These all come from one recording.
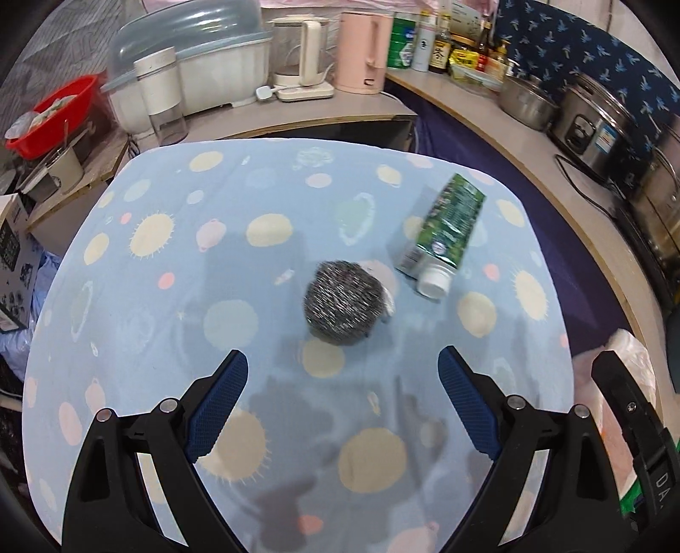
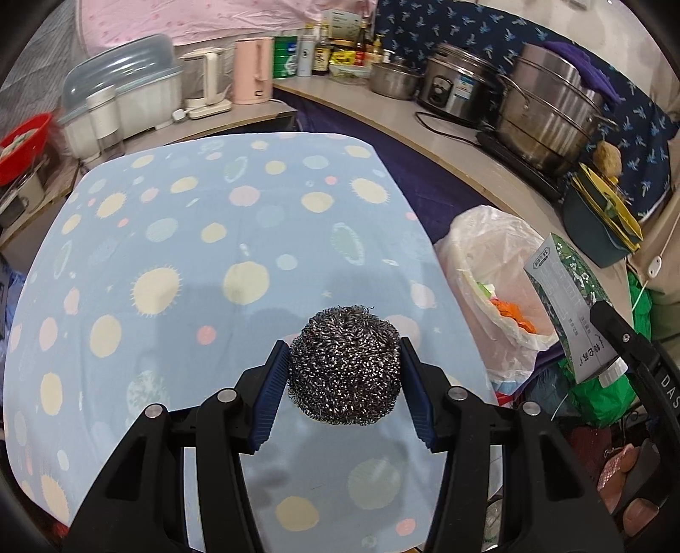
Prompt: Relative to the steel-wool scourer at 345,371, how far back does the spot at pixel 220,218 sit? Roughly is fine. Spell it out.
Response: Twenty-two centimetres.

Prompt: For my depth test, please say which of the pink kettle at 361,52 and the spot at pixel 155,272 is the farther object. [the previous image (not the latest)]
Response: The pink kettle at 361,52.

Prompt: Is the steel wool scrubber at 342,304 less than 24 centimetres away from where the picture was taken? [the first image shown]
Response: Yes.

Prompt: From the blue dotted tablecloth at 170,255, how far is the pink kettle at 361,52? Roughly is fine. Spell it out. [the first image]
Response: Sixty-three centimetres.

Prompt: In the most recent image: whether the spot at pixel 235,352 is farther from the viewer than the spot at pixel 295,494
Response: Yes.

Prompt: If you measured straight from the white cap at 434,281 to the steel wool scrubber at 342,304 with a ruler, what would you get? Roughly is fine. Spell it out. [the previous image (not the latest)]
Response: Nine centimetres.

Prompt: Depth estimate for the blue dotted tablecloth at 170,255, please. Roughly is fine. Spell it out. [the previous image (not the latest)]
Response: Twenty-three centimetres.

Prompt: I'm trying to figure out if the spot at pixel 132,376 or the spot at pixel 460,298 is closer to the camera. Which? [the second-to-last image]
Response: The spot at pixel 132,376.

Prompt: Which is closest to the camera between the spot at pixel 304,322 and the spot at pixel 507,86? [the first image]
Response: The spot at pixel 304,322.

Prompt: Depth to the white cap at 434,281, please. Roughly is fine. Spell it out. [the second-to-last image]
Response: Twenty-one centimetres.

